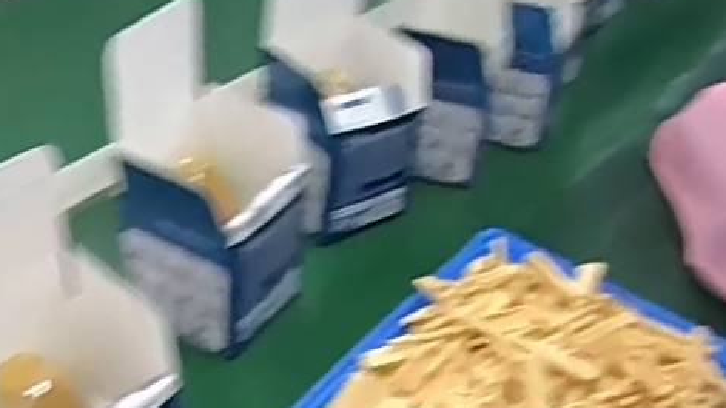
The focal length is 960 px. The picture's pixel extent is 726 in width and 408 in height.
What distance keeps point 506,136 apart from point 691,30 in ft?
2.165

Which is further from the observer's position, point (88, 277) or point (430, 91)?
point (430, 91)

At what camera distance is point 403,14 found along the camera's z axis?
730 mm

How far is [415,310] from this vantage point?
0.560 m

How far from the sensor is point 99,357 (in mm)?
456

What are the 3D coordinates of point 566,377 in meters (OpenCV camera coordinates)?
(0.106, 0.091, 0.500)

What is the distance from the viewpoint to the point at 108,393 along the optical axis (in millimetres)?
456

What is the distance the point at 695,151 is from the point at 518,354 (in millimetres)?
282

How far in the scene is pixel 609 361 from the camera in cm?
52.7

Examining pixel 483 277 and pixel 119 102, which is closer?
pixel 119 102

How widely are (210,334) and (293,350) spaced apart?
10.5cm

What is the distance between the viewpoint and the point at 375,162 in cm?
65.1

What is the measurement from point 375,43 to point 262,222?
0.195 m

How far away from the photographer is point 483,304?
0.562 metres

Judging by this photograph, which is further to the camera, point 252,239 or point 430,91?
point 430,91

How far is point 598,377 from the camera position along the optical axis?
20.33 inches

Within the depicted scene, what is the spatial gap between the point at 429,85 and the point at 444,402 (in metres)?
0.247

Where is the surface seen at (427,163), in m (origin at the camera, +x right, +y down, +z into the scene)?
(0.049, -0.030, 0.738)

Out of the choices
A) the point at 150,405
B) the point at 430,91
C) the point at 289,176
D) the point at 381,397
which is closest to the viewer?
the point at 150,405

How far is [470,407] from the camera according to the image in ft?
1.640

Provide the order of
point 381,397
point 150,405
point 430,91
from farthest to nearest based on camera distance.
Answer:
1. point 430,91
2. point 381,397
3. point 150,405

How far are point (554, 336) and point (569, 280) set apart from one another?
0.051 meters

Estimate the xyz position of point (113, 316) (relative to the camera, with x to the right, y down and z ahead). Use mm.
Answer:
(-120, 54, 459)
